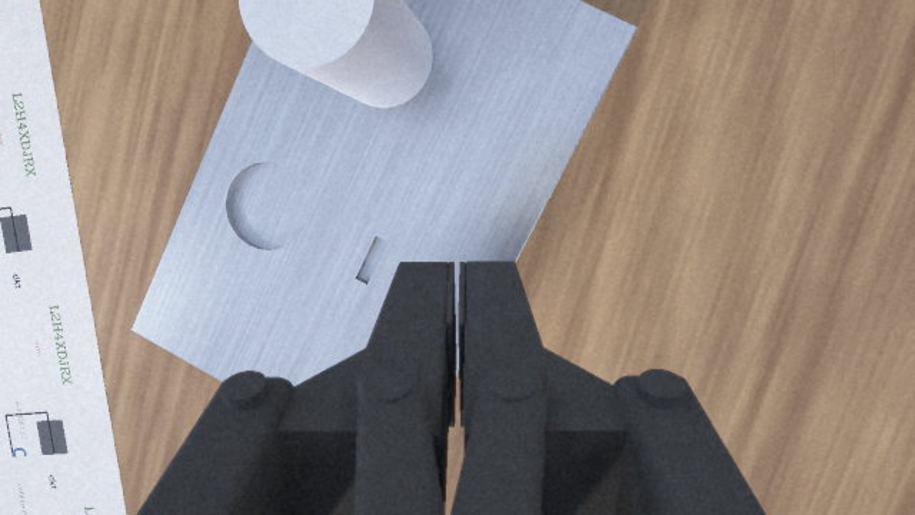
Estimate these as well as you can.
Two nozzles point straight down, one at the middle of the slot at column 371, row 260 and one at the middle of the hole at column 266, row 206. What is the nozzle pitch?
37mm.
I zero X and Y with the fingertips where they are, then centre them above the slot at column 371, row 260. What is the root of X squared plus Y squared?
40mm.
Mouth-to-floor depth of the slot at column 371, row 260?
4mm.
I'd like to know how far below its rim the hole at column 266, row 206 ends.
3mm.
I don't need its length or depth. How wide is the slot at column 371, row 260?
4mm.
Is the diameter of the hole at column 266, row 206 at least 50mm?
Nope.
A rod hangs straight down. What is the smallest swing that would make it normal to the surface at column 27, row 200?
0 deg.
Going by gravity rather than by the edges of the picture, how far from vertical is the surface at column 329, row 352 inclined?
90 deg.
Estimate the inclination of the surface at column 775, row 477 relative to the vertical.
90 deg.
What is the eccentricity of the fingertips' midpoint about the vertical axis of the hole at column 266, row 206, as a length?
75mm.
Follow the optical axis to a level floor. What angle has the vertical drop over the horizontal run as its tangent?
79 deg.
